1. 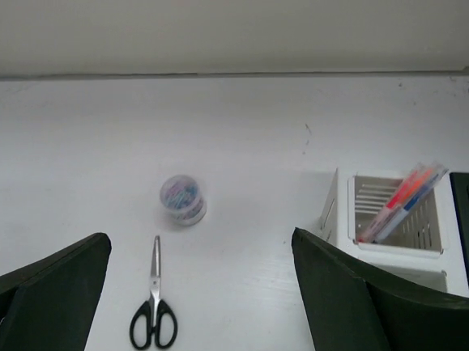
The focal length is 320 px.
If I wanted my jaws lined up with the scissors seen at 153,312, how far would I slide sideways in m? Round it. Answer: Left by 0.07 m
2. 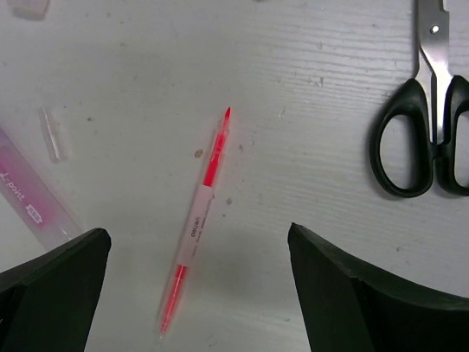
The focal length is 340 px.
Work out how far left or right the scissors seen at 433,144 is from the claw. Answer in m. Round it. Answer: Right by 0.12 m
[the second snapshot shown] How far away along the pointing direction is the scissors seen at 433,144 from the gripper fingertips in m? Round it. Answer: About 0.05 m
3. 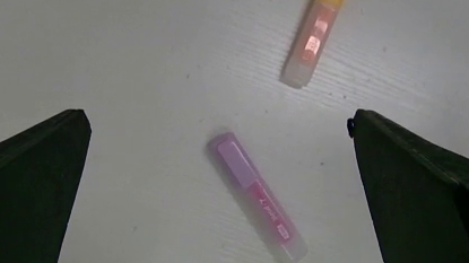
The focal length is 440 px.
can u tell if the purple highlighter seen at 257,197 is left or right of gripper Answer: Right
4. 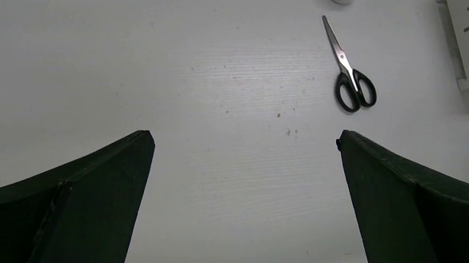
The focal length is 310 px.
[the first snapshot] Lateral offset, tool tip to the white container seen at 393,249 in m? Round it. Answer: Right by 0.17 m
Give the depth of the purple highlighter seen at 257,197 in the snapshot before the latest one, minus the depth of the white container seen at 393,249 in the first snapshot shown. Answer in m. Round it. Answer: 0.07 m
